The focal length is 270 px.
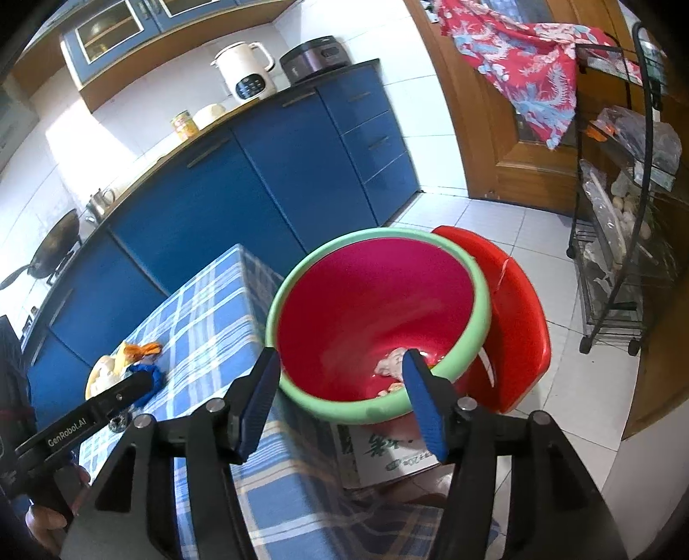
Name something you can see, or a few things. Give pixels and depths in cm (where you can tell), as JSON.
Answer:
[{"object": "cardboard box", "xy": [387, 450], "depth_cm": 36.2}, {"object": "wire rack", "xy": [637, 247]}]

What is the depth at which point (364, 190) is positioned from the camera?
1.102 metres

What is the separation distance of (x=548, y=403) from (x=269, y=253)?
98.0 cm

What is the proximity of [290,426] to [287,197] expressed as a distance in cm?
80.9

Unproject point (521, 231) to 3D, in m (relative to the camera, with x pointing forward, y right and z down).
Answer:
(0.902, 0.744, -0.225)

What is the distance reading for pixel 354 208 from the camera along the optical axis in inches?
43.07

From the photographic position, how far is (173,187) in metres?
0.604

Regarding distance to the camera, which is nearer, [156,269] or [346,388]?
[346,388]

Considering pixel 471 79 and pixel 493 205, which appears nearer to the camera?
pixel 471 79

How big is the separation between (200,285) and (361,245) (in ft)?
0.988

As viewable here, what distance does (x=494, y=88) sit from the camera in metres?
0.660

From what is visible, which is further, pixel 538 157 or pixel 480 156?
pixel 480 156

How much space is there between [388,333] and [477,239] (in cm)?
22.4

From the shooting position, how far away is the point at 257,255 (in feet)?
2.822

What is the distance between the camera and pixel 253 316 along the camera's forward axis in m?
0.315

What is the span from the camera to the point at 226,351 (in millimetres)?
278

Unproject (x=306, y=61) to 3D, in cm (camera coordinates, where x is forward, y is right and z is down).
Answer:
(87.7, -16.5, -101.8)

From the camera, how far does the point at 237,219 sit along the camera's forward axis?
0.774 m
